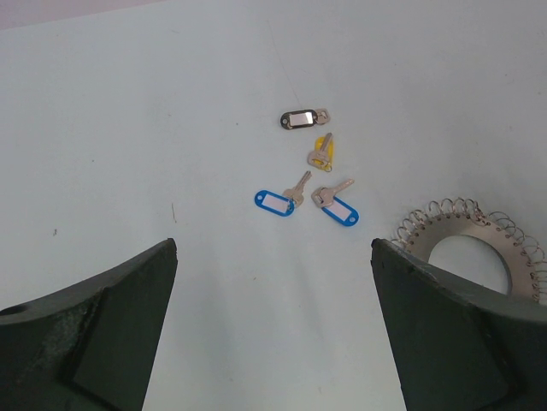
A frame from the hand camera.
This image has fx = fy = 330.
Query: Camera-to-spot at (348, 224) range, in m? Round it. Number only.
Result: 0.37
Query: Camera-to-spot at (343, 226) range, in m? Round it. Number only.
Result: 0.38
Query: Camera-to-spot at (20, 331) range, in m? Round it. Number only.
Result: 0.06
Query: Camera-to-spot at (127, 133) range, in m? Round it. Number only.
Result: 0.44
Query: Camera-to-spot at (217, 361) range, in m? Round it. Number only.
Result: 0.33
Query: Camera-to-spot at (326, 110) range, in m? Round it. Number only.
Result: 0.45
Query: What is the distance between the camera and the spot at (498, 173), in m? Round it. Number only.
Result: 0.41
